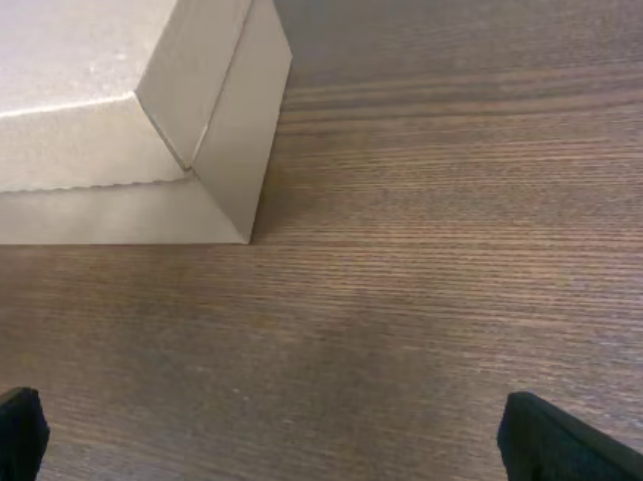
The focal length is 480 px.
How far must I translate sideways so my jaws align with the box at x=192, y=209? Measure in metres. 0.037 left
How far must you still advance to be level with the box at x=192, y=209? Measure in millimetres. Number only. 127
